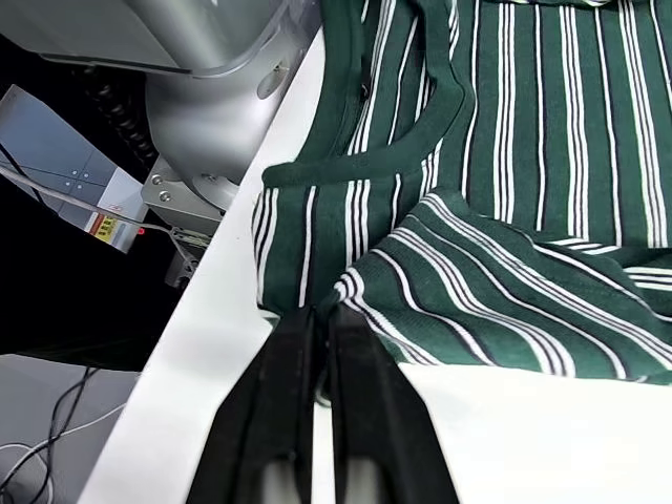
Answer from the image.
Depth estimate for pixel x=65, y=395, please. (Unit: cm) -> I'd estimate 85.8 cm.
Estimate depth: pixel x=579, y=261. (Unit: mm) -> Around 134 mm.
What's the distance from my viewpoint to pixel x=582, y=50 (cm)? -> Around 18.6 cm.
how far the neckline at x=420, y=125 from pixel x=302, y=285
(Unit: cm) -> Estimated: 10.4 cm.
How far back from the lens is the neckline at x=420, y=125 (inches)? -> It's 6.4 in away.
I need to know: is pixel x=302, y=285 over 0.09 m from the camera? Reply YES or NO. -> YES
